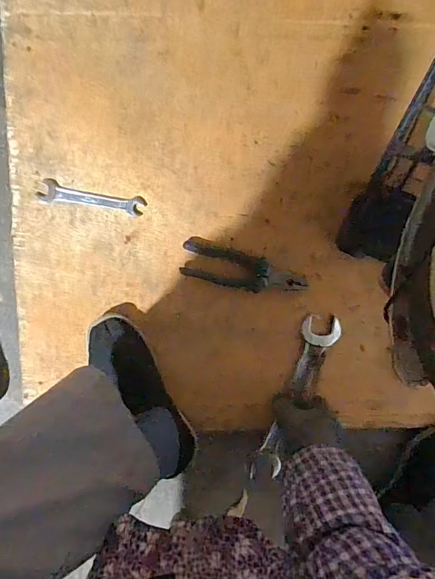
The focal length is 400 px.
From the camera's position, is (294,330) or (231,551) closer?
(231,551)

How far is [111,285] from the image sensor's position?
0.625 metres

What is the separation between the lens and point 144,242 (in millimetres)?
621

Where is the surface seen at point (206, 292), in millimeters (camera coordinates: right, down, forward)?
(-17, 5, 640)

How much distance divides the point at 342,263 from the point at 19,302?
0.506m

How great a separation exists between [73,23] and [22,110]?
0.146 m

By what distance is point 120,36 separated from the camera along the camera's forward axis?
0.588 meters

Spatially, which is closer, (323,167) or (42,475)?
(42,475)

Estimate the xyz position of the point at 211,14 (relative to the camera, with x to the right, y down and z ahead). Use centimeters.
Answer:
(-0.9, -40.4, 58.9)

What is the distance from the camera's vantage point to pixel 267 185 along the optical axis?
0.618m

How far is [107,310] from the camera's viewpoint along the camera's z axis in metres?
0.626

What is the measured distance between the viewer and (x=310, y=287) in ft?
2.077

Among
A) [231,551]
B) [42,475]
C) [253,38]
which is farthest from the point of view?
[253,38]

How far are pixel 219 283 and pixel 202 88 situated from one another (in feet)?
0.962

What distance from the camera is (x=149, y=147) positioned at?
0.605m

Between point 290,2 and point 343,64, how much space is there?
11.9 centimetres

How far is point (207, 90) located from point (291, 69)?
131 mm

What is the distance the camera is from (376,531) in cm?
39.6

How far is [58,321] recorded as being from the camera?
2.066 feet

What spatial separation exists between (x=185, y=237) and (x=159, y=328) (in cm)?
15.1

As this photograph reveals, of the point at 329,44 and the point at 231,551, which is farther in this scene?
the point at 329,44

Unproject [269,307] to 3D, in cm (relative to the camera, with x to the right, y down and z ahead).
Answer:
(8.3, 2.9, 64.0)

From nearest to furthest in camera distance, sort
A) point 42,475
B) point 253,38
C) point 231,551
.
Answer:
point 42,475 → point 231,551 → point 253,38
